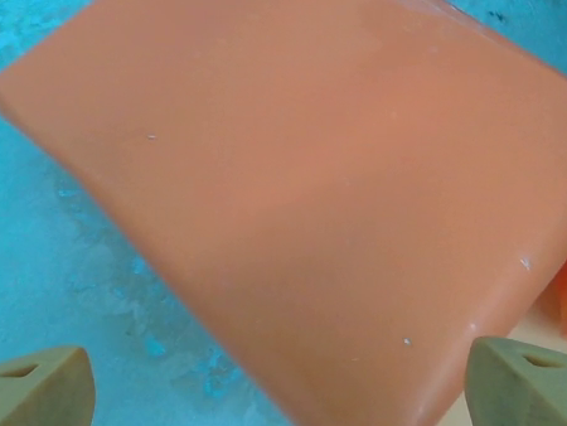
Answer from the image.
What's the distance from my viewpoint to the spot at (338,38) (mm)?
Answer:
185 millimeters.
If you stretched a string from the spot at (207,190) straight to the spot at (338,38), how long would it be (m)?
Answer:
0.078 meters.
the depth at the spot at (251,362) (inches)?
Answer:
5.9 inches.
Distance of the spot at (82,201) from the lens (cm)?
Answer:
24.9 centimeters.
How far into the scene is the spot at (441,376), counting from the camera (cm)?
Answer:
14.3 centimeters.
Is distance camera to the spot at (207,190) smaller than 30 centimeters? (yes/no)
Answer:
Yes.
